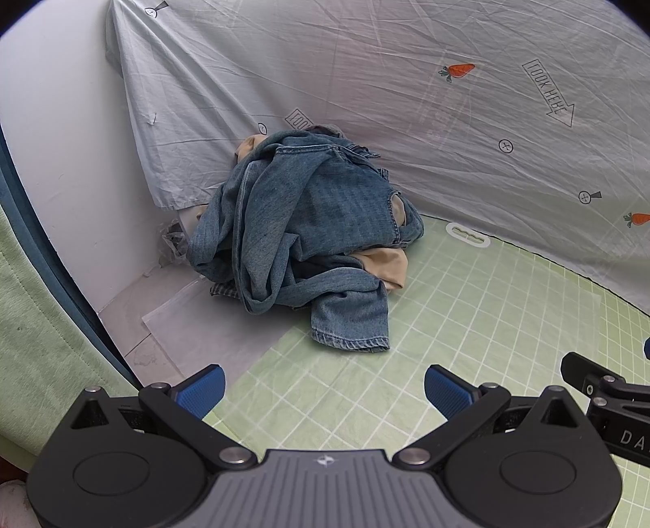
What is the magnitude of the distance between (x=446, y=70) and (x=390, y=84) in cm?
12.0

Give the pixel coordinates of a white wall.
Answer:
(53, 162)

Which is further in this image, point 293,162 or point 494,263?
point 494,263

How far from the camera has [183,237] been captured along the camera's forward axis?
0.513 m

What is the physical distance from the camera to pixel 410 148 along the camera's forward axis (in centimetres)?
55.9

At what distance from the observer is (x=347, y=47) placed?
1.478ft

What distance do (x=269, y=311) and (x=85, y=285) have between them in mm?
361

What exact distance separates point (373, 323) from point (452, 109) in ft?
1.456

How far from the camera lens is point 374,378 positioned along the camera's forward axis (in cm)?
36.4

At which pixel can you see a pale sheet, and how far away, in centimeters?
[406,101], 50.0 centimeters

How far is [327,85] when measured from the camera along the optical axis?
1.690 ft

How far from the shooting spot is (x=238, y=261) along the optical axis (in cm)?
38.7

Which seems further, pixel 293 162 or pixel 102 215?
pixel 102 215

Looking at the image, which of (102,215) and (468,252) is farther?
(468,252)

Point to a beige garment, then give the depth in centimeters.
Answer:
(384, 264), 45.6 centimeters

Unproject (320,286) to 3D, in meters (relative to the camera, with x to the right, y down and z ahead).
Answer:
(-0.005, -0.010, 0.388)

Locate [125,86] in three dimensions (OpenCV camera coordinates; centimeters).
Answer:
(-30.5, -31.8, 30.3)

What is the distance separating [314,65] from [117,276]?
56.7cm

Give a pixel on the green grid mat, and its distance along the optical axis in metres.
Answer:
[466, 325], 0.411 metres

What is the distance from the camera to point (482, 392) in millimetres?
90

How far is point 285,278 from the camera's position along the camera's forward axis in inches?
16.37
